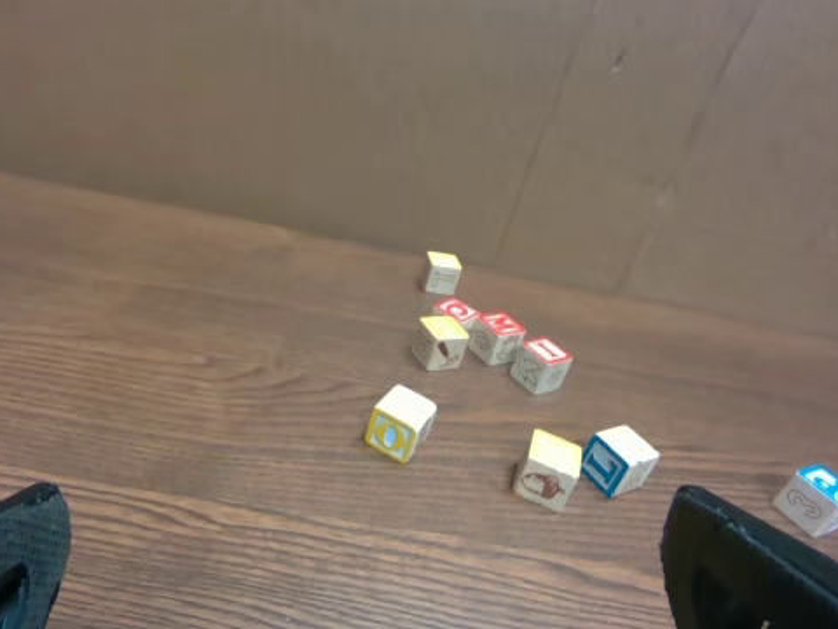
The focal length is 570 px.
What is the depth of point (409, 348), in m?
0.46
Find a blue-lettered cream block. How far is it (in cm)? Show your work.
Position in the image: (622, 456)
Edges: (594, 435), (641, 482)
Span in the image = sqrt((641 - 594)^2 + (482 - 435)^2) = 66 px
Real span ≈ 4.0 cm
Distance = focal length * real span / span in the image = 570 * 4.0 / 66 = 34.5 cm
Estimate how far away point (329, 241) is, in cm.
60.3
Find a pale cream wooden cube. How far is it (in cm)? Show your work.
Position in the image: (439, 343)
Edges: (412, 343), (467, 343)
Span in the image = 467 - 412 = 55 px
Real span ≈ 4.1 cm
Distance = focal length * real span / span in the image = 570 * 4.1 / 55 = 42.5 cm
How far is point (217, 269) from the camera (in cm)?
50.2
